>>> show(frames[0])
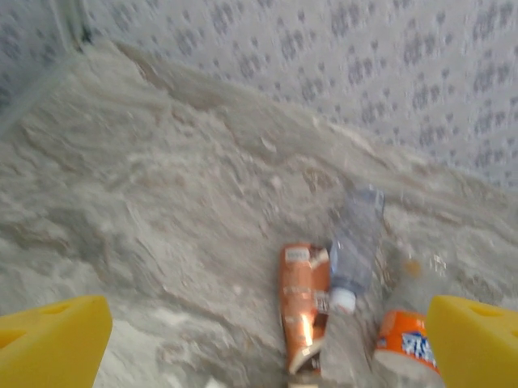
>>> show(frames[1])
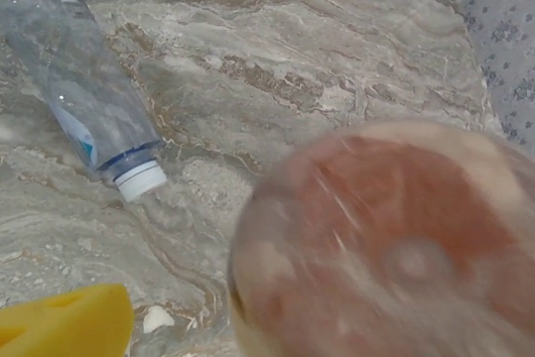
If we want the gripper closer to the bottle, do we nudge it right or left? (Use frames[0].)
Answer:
right
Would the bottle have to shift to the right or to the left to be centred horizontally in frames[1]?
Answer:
right
